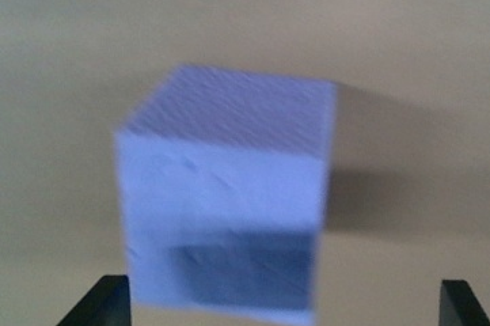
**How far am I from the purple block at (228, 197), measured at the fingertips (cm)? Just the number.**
4.2

